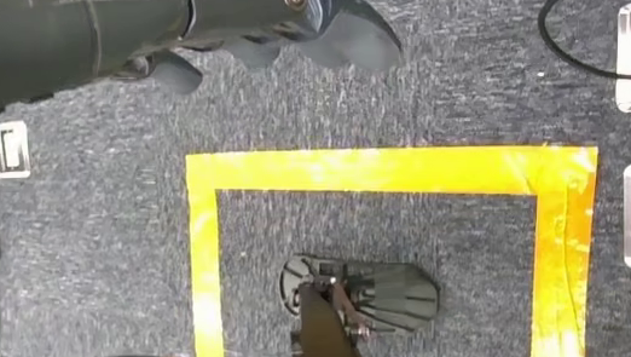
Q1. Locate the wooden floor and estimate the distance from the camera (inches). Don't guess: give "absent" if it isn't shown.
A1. absent

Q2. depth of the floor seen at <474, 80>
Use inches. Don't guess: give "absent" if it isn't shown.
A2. Approx. 24.9 in

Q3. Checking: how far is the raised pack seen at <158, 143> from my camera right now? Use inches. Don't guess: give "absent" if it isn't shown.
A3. absent

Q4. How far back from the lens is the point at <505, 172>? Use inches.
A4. Approx. 24.8 in

